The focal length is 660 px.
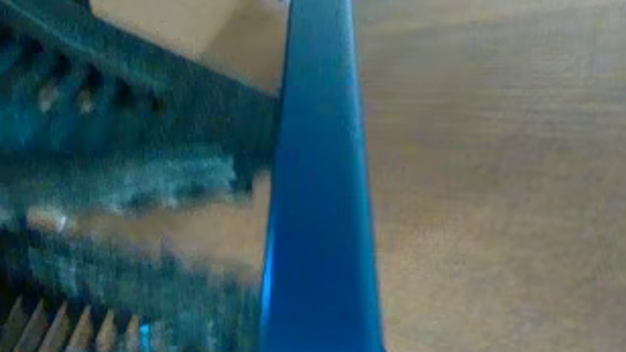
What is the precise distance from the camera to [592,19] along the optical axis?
1.306 ft

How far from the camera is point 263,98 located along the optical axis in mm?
97

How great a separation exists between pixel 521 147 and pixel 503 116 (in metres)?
0.03

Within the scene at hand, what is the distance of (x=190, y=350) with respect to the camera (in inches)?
4.31

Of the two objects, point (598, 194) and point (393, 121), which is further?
point (393, 121)

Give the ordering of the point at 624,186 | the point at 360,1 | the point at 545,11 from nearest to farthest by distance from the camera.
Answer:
1. the point at 624,186
2. the point at 545,11
3. the point at 360,1

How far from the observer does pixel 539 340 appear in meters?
0.30

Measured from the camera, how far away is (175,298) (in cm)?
12.0

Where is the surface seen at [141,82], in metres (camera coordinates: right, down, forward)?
(-0.024, -0.013, 0.094)

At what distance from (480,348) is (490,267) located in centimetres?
4.4

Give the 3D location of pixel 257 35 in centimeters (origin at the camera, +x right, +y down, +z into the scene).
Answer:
(-6.7, -17.0, 79.0)

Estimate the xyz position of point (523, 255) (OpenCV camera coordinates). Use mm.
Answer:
(106, 39, 332)

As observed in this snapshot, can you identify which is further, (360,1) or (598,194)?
(360,1)

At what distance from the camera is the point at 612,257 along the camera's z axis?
0.30 metres

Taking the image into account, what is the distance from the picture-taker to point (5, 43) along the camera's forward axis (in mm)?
102

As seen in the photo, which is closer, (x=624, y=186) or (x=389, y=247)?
(x=624, y=186)

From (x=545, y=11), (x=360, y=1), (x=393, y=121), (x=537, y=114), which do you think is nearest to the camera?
(x=537, y=114)

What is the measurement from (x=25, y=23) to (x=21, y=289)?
6.2 cm

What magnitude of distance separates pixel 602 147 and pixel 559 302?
88 mm

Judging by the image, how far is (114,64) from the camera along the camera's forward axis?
0.310ft

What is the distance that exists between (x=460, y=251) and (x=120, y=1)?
0.64 m

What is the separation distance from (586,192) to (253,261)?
25.3 centimetres

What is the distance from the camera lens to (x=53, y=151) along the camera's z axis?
7.9 cm
